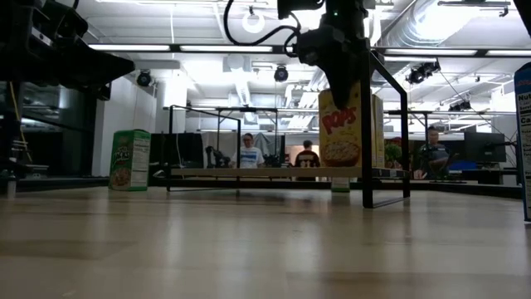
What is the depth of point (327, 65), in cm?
39.8
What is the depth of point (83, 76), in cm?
37.1
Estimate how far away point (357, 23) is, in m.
0.392
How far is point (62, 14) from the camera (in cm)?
37.3
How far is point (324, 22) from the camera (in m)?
0.419
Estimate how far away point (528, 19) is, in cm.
40.0
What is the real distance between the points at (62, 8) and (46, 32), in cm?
4.2
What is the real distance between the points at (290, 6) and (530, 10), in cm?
34.8
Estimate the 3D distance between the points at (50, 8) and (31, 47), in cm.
11.4
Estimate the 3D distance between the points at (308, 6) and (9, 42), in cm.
37.8
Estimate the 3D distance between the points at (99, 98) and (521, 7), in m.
0.675
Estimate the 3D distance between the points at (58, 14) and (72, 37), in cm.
5.1
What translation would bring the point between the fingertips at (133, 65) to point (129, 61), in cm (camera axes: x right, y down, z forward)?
-0.4, -0.4, -0.5
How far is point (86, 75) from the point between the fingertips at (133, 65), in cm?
6.1
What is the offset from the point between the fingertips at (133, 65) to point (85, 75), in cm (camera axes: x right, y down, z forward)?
-5.3, 2.1, -2.5
